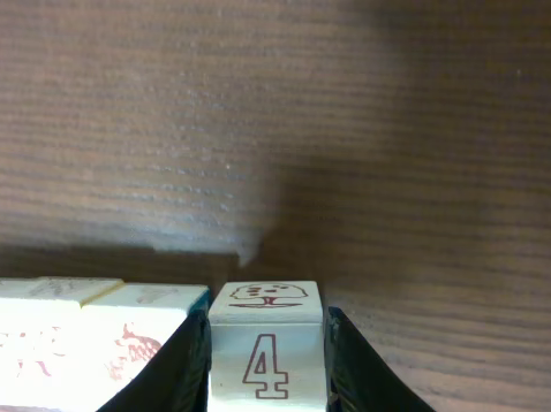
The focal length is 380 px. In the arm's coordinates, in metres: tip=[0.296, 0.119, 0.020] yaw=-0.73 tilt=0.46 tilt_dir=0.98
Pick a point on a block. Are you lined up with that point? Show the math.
Block: at (268, 368)
Spot straight below the gripper: (259, 342)
Error right in the picture ≈ 0.003 m
Error up in the picture ≈ -0.004 m
Picture right, in the arm's axes = (cos(yaw), sin(yaw)) = (cos(-0.73), sin(-0.73)) = (0.745, -0.667)
Picture up, in the arm's axes = (-sin(yaw), cos(yaw)) = (0.667, 0.745)
Move = error right · picture right + error up · picture up = 0.003 · (0.745, -0.667) + (-0.004) · (0.667, 0.745) = (0.000, -0.005) m
Target = tip + move = (0.296, 0.119) + (0.000, -0.005) = (0.296, 0.114) m
Length of the move = √(0.000² + (-0.005)²) = 0.005 m
Lined up (within 0.02 m)? 0.005 < 0.02, so yes
